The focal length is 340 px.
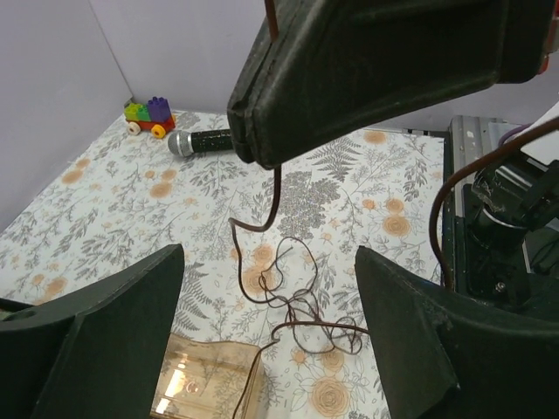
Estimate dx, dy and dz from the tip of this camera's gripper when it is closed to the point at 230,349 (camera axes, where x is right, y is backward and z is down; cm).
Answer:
(-4.4, -21.9, 13.0)

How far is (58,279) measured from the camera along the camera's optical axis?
508 millimetres

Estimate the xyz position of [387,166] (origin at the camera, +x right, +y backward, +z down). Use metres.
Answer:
(0.200, -0.597, -0.081)

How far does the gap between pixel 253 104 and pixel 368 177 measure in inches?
21.26

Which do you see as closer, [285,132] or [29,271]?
[285,132]

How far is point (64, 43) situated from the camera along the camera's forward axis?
66.2 centimetres

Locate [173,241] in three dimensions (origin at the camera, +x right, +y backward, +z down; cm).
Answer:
(-15.5, -53.5, 4.5)

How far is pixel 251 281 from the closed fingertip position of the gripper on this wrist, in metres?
0.33

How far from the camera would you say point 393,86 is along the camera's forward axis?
3.44 inches

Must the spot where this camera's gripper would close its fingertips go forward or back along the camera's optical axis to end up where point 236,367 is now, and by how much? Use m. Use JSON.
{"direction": "forward", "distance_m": 0.249}

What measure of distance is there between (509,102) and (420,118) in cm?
15.1

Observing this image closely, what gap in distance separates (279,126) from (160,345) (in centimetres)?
8.9

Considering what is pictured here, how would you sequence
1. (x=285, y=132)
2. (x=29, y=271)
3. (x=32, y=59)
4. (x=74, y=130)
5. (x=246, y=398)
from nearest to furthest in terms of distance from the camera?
(x=285, y=132) → (x=246, y=398) → (x=29, y=271) → (x=32, y=59) → (x=74, y=130)

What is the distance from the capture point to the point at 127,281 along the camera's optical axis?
0.323ft

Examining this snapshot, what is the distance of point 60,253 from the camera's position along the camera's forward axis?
1.778 feet

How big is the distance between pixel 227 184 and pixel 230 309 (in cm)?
23.9

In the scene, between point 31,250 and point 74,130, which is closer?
point 31,250

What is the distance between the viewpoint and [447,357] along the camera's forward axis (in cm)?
7.1

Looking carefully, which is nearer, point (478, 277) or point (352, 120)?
point (352, 120)

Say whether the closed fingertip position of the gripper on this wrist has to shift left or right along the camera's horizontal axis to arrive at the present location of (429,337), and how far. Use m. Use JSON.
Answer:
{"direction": "right", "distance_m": 0.038}

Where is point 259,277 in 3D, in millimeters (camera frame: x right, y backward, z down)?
(-18, -476, 89)

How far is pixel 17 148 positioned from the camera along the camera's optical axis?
612 mm

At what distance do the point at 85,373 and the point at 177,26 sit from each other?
755mm

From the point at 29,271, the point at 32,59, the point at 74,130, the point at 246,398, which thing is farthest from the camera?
the point at 74,130

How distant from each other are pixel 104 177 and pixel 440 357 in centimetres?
69.4

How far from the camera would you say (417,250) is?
1.569ft

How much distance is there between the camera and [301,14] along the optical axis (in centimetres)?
7.1
